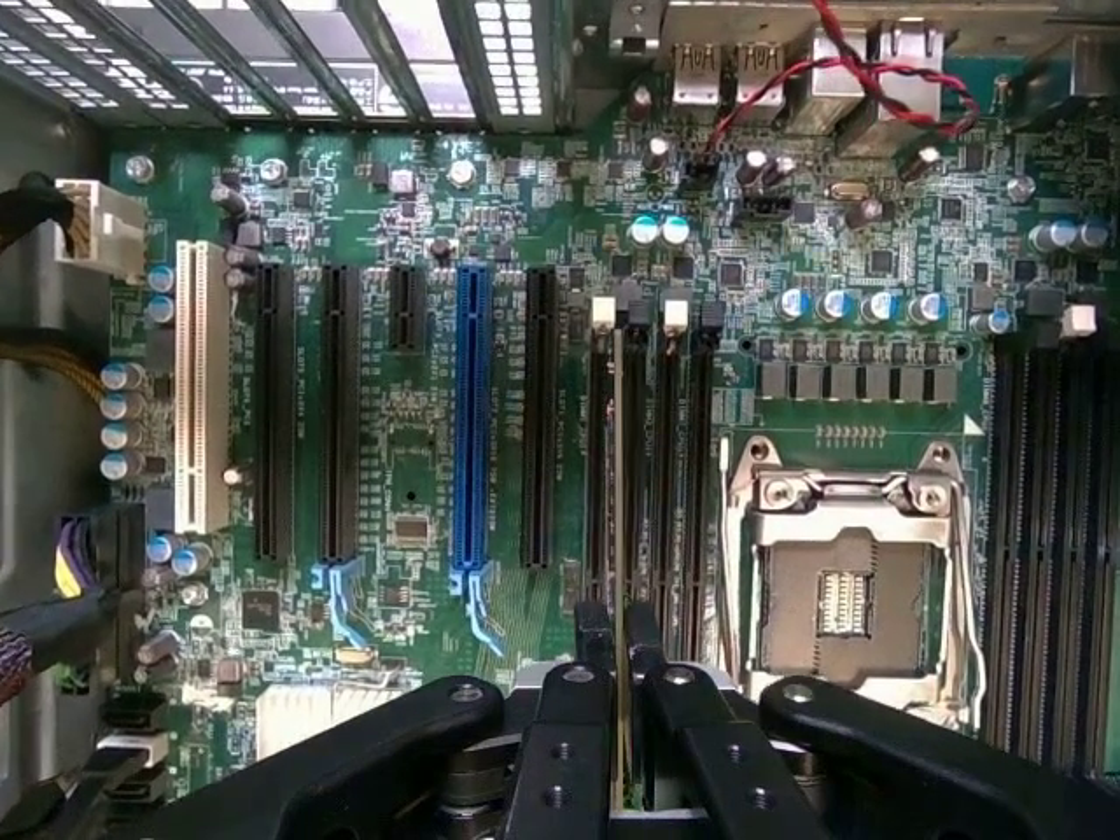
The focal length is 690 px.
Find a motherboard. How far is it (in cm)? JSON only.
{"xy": [461, 385], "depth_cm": 20.7}
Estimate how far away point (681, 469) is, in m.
0.211
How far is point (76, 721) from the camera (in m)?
0.211
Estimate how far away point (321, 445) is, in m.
0.212
